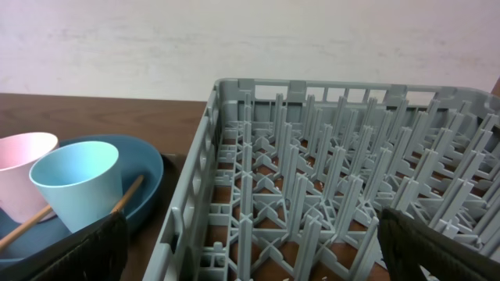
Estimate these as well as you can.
[request] Which side of the pink cup at pixel [25, 147] would you tap to send it away from the middle of the picture, left or right? Answer in JSON.
[reply] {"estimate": "right"}
[request] For someone behind the camera facing the same way, is the light-blue cup at pixel [75, 176] on their left-hand side? Answer in JSON.
[reply] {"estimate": "yes"}
[request] To bring the light-blue cup at pixel [75, 176] to the middle of the view, should the viewport pan left or right? Answer in JSON.
[reply] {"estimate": "left"}
